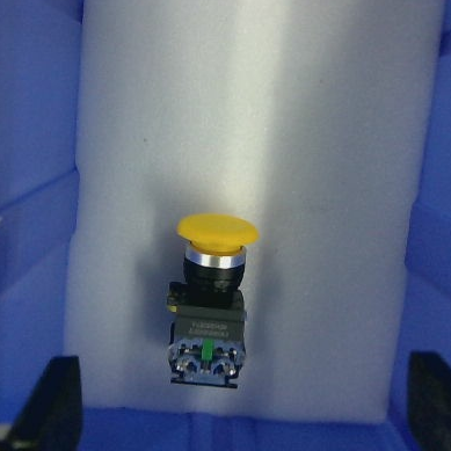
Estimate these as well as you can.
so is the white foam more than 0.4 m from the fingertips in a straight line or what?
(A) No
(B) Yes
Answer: (A)
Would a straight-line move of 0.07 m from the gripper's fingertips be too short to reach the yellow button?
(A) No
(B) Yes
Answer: (B)
